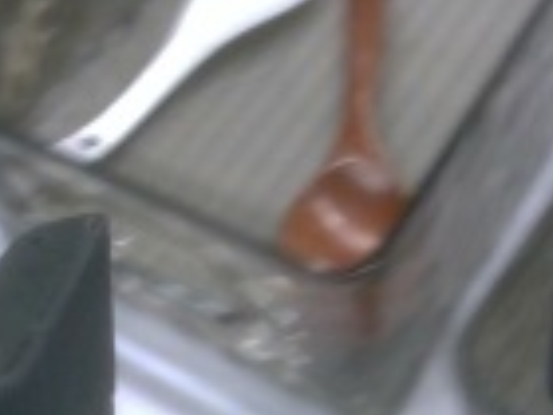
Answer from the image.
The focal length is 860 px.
estimated 3D distance, pixel (223, 377) to pixel (495, 9) (centimetres) = 16.6
depth at pixel (468, 84) (centimetres) = 29.2
pixel (408, 69) depth (from camera) (centimetres) = 30.0
pixel (389, 53) distance to camera (centimetres) = 30.6
distance pixel (460, 53) to pixel (389, 53) (centimetres) = 2.5
front-most of pixel (266, 314), pixel (460, 53) = pixel (266, 314)
